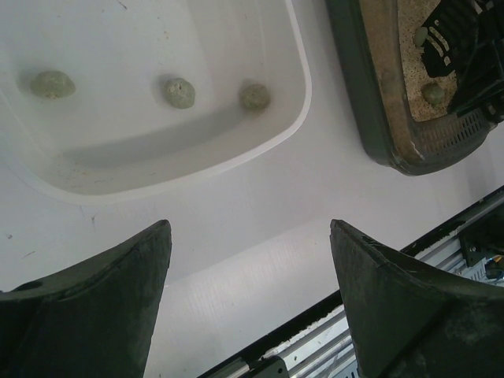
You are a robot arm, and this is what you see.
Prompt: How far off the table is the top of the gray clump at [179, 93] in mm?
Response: 18

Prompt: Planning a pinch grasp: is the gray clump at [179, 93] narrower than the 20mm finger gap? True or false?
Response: false

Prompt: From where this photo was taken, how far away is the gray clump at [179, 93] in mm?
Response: 314

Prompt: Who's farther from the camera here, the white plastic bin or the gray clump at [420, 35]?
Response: gray clump

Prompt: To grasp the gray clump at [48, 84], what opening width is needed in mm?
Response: 24

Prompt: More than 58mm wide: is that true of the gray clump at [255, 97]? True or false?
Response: false

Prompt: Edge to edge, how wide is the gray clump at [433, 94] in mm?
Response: 38

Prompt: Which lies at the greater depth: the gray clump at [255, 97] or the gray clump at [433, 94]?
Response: gray clump at [433, 94]

